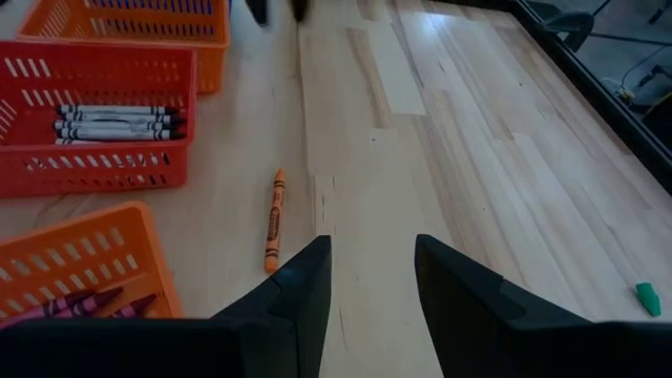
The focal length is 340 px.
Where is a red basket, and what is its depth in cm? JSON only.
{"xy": [59, 74], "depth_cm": 26.0}
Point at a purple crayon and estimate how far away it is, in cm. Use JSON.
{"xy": [137, 309], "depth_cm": 19.5}
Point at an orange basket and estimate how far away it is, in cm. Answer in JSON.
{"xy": [169, 22], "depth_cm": 34.8}
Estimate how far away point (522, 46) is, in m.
0.531
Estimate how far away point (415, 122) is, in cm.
36.1
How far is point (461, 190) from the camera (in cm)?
31.1
